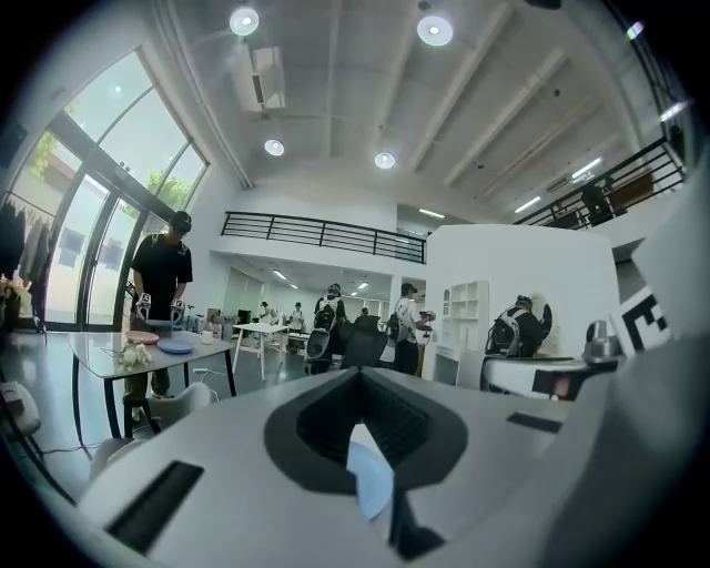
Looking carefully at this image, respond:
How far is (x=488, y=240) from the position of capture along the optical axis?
235.7cm

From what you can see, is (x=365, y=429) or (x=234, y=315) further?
(x=234, y=315)

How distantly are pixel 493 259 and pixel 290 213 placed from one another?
4915 mm

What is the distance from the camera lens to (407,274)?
4.329m

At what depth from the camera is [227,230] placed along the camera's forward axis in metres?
4.076

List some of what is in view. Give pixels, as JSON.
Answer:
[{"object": "blue plate", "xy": [372, 486]}]

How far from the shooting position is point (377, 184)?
4794 millimetres

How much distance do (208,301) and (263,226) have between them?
2.684 m

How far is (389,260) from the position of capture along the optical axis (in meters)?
4.350

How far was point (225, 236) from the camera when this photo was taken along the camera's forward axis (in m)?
3.934

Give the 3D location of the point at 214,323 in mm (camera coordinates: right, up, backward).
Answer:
(-4079, -1075, -4012)

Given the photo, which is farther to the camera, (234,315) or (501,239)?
(234,315)

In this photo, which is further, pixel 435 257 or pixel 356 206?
pixel 356 206

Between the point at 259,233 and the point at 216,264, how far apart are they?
5.350 feet

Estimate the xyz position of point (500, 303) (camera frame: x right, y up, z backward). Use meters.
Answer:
(2.172, -0.249, -2.016)

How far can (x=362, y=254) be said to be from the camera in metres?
4.293

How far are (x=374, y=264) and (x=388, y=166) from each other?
8.355 ft

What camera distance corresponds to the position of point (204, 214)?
3237mm
